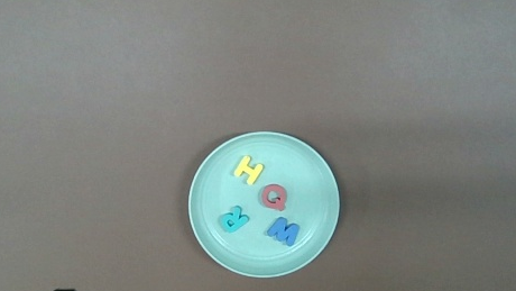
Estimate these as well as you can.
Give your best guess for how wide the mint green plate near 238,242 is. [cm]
19.9 centimetres.
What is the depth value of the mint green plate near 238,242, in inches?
23.8 inches.
